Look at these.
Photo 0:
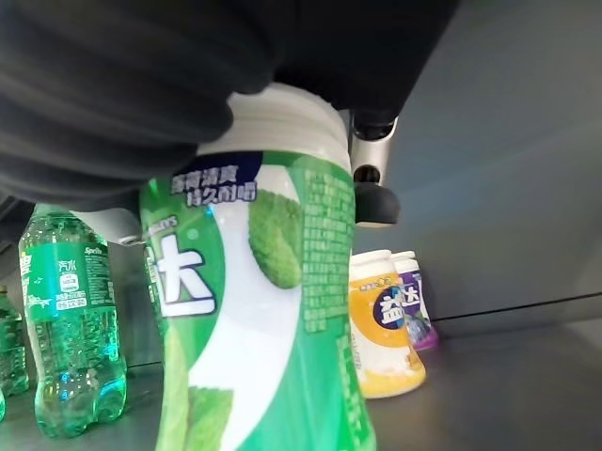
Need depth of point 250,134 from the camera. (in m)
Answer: 0.065
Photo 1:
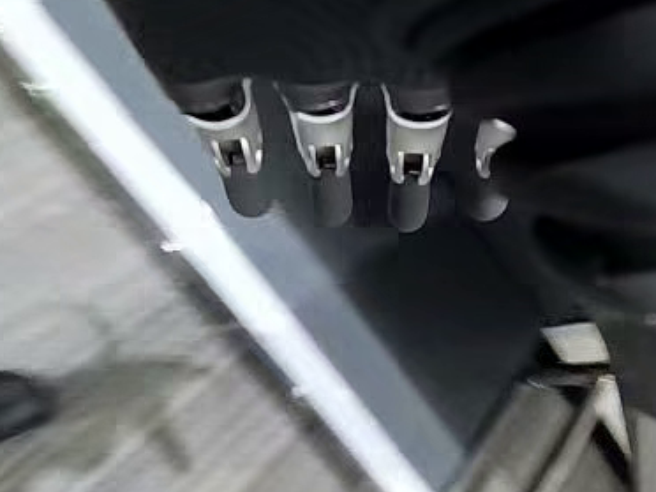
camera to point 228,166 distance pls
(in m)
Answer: 0.175
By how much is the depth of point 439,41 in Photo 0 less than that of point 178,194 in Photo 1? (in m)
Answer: 0.260
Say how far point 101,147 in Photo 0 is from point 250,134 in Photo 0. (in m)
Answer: 0.029
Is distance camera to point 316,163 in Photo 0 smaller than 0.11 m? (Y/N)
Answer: Y
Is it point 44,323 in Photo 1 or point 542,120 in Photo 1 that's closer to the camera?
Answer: point 542,120 in Photo 1
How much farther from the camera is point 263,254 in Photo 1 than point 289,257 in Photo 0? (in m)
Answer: 0.491
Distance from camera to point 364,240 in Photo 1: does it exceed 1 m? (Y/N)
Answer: N
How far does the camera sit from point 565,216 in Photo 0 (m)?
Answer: 0.245
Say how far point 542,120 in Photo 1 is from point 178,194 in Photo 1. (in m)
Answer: 0.502
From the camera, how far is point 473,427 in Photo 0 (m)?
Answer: 0.131
